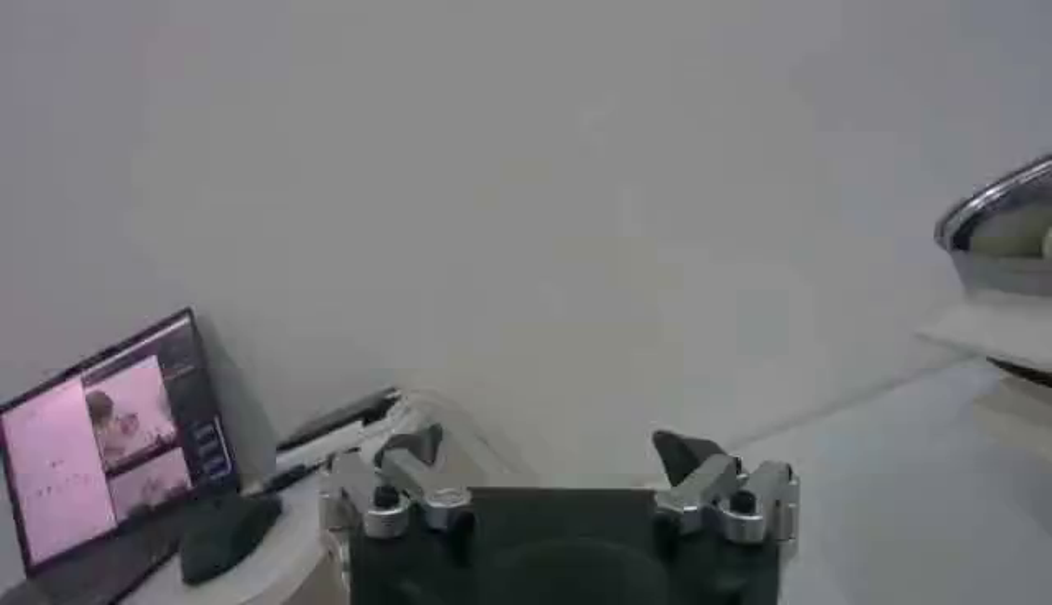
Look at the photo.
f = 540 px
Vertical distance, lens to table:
14.3 inches.
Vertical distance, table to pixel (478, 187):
16.5 inches.
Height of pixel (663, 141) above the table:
14.3 inches.
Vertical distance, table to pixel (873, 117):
11.2 inches.
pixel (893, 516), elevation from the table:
0.0 inches.
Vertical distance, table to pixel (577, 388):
5.7 inches.
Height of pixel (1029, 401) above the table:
5.6 inches.
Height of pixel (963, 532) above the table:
0.0 inches.
